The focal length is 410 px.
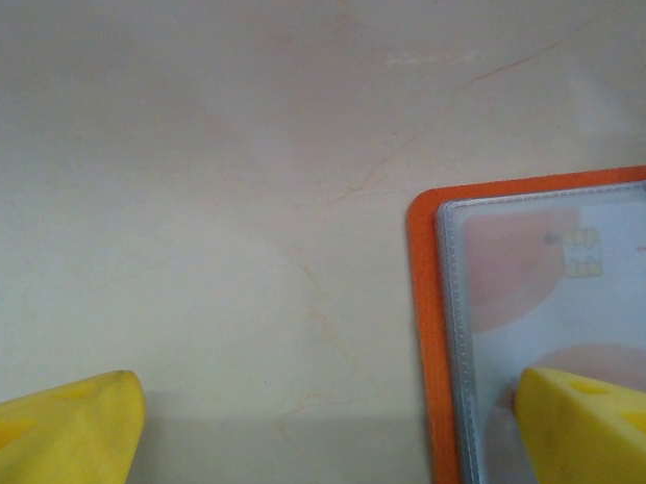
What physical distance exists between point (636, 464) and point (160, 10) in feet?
0.461

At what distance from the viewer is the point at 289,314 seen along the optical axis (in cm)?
10.5

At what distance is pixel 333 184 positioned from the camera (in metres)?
0.106

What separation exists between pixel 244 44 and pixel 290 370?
0.087 meters

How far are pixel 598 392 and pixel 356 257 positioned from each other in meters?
0.057

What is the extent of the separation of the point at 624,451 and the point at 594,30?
10.1 centimetres

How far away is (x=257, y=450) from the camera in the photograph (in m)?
0.103

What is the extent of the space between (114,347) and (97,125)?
59mm

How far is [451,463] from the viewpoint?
101 mm

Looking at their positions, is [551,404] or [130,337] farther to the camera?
[130,337]

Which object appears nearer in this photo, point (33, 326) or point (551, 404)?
point (551, 404)

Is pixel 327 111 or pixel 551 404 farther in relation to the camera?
pixel 327 111

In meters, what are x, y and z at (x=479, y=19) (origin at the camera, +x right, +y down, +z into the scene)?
(0.042, -0.059, 0.107)

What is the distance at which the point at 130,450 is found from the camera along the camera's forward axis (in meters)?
0.089

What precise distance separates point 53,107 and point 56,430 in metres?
0.085

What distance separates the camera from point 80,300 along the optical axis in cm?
10.7

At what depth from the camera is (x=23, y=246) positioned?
0.354 ft

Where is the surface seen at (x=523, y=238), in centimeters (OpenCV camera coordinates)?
(5.1, -0.1, 10.4)

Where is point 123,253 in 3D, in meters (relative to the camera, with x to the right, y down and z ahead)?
(-0.052, 0.003, 0.107)

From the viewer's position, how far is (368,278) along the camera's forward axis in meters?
0.105

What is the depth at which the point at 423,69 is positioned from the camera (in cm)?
10.7
